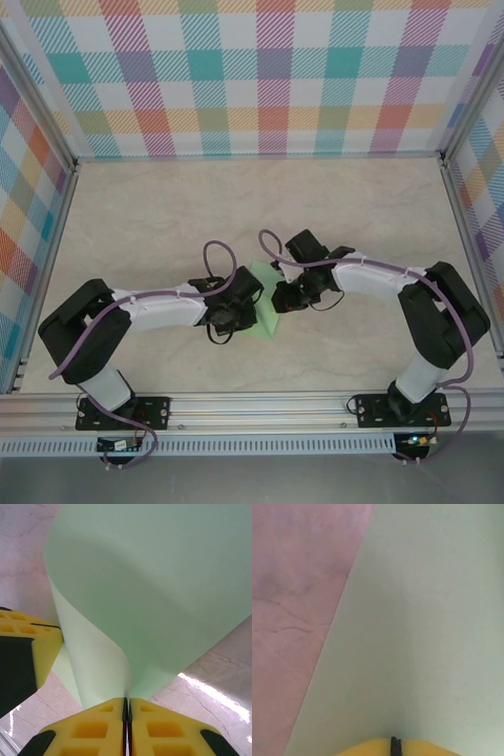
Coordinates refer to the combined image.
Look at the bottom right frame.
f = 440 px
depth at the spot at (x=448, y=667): 0.091 m.
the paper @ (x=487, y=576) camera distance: 0.087 m.
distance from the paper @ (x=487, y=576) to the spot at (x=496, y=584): 0.003 m.
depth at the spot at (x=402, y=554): 0.081 m.
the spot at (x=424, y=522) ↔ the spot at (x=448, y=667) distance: 0.031 m.
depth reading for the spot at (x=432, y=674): 0.091 m.
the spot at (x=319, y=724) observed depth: 0.089 m.
